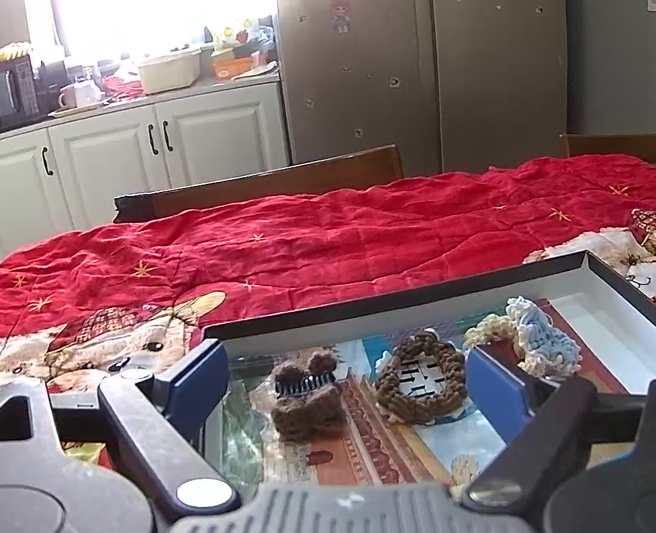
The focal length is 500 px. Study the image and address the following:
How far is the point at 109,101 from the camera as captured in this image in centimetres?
165.9

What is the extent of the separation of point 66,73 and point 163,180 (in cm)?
67.8

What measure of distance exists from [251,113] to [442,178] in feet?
3.95

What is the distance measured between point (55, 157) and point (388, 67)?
4.140 ft

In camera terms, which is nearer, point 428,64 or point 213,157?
point 428,64

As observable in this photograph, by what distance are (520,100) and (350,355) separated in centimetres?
133.6

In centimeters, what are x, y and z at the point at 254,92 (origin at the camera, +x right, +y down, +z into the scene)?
(-26.3, -60.4, 165.9)

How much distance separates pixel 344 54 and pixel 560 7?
717 millimetres

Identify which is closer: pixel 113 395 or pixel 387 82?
pixel 113 395

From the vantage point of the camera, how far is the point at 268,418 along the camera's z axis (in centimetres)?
31.4

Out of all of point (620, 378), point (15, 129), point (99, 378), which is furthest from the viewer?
point (15, 129)

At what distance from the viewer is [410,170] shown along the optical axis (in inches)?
58.20

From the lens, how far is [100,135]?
65.05 inches

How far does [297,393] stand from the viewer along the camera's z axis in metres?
0.30

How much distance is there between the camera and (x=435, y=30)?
1.29 metres

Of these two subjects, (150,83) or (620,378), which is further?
(150,83)

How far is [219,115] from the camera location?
1.68 meters

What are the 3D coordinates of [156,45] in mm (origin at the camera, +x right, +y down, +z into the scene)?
(-737, -916, 1872)

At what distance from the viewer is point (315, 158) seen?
1.44 metres

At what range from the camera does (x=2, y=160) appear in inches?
64.16

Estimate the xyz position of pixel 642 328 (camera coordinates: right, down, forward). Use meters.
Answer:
(0.230, 0.050, 0.314)

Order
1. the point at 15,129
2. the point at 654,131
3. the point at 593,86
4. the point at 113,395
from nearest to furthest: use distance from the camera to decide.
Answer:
the point at 113,395 < the point at 654,131 < the point at 593,86 < the point at 15,129

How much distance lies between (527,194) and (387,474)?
42.8 cm
